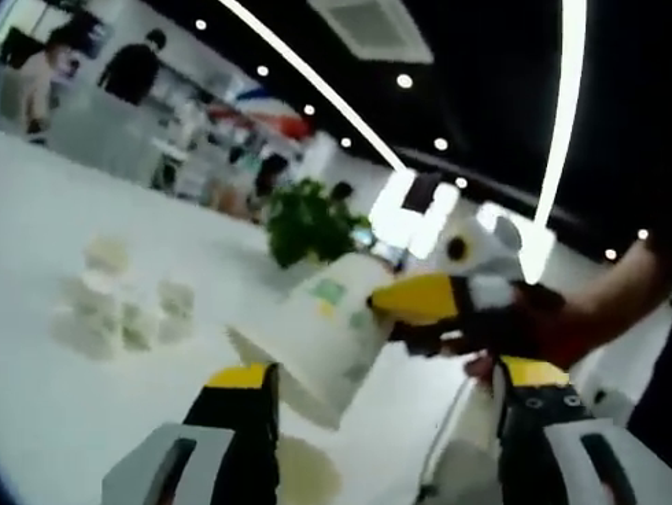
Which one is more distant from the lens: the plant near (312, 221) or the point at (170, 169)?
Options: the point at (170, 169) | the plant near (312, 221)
the point at (170, 169)
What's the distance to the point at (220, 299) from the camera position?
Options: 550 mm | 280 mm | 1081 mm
550 mm
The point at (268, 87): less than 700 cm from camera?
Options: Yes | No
Yes
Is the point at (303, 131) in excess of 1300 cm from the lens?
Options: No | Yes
No
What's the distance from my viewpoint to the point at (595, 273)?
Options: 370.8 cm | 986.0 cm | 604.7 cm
370.8 cm
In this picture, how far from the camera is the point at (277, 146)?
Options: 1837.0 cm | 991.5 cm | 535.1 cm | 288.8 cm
535.1 cm
